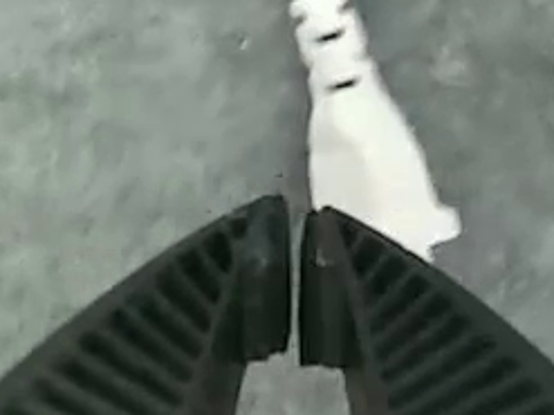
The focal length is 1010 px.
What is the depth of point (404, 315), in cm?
10.8
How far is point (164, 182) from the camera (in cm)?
15.0
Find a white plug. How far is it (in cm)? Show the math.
Position in the image: (366, 158)
Edge pixels: (311, 153), (399, 110)
Size in pixels = sqrt((399 - 311)^2 + (153 - 110)^2) = 98 px
Real size ≈ 1.5 cm
Depth = focal length * real size / size in pixels = 1010 * 1.5 / 98 = 15.5 cm
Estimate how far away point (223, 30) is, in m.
0.150
